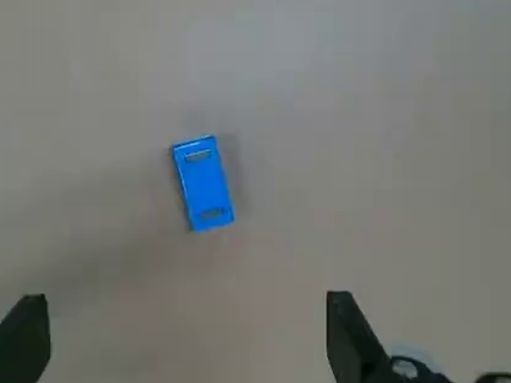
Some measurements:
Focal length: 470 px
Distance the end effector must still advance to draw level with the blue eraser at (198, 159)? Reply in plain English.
406 mm in the pointing direction.

